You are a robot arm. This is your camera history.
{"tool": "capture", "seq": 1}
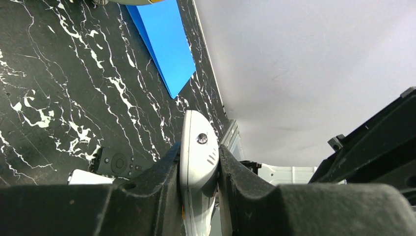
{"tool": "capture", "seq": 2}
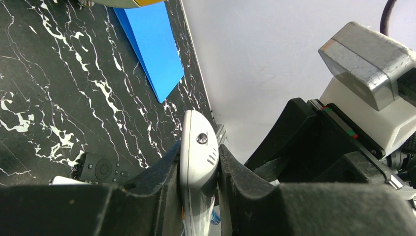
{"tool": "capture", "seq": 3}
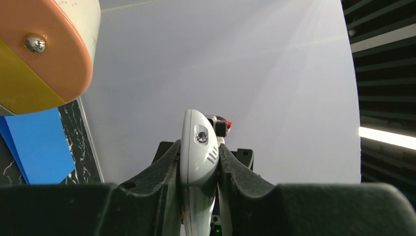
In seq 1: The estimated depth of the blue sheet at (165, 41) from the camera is 46.6 centimetres.
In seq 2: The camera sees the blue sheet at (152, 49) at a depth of 46.0 centimetres.
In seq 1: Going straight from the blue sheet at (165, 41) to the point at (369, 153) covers 42.2 centimetres.
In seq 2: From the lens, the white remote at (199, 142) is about 10.9 centimetres away.
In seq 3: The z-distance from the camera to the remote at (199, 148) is 10.5 centimetres.
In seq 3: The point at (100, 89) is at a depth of 76.0 centimetres.
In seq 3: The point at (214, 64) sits 75.4 centimetres from the camera.
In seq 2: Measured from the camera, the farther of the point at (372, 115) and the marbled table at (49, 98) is the marbled table at (49, 98).
